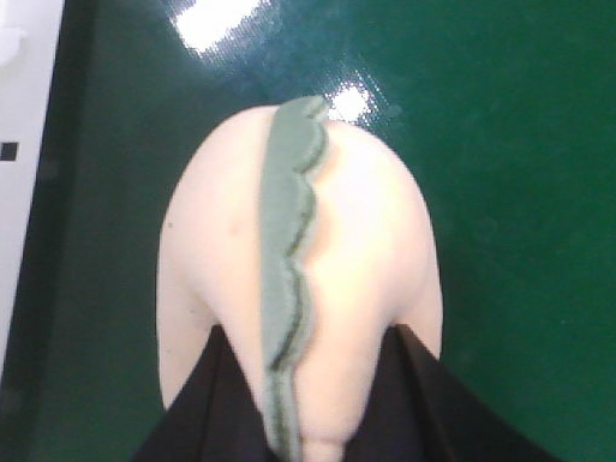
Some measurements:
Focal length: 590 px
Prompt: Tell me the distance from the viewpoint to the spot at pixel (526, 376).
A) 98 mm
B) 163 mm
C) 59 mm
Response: B) 163 mm

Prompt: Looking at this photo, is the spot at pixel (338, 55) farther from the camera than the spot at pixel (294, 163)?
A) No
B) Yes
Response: B) Yes

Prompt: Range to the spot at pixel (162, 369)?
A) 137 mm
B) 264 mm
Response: A) 137 mm

